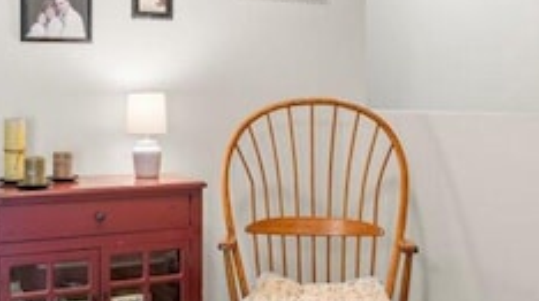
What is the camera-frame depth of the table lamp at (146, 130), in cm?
251.4
